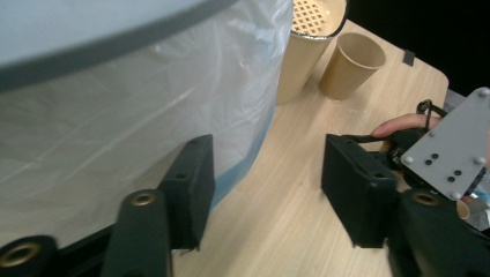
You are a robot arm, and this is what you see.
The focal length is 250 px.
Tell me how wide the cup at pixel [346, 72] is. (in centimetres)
About 6 centimetres
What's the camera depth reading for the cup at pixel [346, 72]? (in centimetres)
About 34 centimetres
